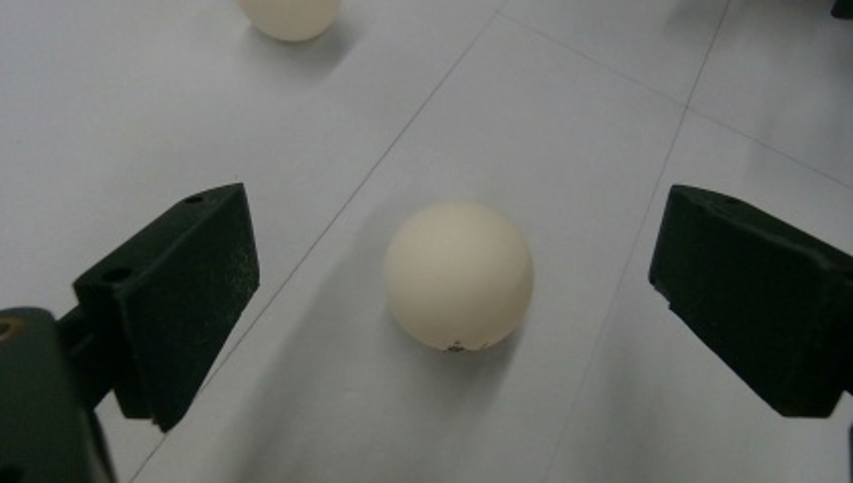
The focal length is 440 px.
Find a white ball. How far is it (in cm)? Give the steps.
Location: (457, 256)
Edges: (385, 276), (532, 276)
Size in the image = 532 - 385 = 147 px
True size: about 3.7 cm
Depth = focal length * true size / size in the image = 440 * 3.7 / 147 = 11.1 cm
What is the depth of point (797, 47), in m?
0.213
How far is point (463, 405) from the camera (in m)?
0.123
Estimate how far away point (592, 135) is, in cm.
17.2
